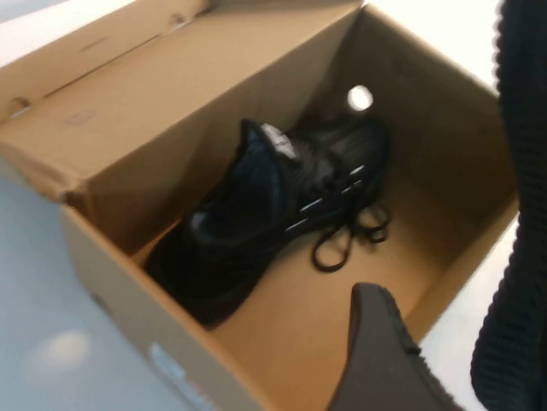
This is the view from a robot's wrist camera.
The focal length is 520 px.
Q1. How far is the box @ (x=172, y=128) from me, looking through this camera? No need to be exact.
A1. 36 centimeters

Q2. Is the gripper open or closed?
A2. The gripper is open, with a gap between its two fingers.

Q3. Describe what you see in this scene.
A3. A black shoe with laces lies inside an open cardboard box, whose lid is folded back. Two dark, ridged gripper fingers reach in from the bottom and right of the view. The surface around the box is pale, and the picture is a little blurry.

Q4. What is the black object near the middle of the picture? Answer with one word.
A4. Shoe

